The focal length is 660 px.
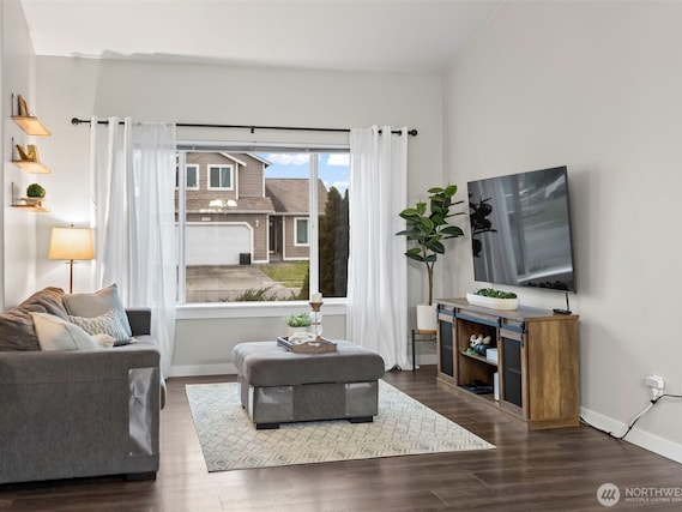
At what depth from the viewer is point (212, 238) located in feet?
20.9

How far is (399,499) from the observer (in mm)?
3036

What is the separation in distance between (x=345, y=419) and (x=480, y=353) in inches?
51.6

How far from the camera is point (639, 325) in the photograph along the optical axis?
399cm

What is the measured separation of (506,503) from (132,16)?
4563mm

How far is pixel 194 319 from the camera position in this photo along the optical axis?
6.13 metres

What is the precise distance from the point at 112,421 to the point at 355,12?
3.90m

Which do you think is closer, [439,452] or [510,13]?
[439,452]

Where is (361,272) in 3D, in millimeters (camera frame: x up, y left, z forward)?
(-163, -197, 6375)

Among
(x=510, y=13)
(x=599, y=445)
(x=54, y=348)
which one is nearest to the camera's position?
(x=54, y=348)

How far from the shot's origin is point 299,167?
6550 millimetres

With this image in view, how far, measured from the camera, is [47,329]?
3.26 m

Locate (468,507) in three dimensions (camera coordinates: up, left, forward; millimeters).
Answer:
(-1119, -564, 2934)

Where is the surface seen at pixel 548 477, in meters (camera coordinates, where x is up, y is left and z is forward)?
(-1.12, -1.05, 3.35)

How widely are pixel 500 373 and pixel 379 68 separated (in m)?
3.30

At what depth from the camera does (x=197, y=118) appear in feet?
20.1

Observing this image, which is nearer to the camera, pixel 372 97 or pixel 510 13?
pixel 510 13

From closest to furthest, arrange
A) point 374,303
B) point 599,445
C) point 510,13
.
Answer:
point 599,445, point 510,13, point 374,303

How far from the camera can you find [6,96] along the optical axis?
447 centimetres

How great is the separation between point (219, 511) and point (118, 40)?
4280 mm

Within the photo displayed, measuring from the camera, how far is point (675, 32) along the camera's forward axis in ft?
12.1

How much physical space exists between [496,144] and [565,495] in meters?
3.33
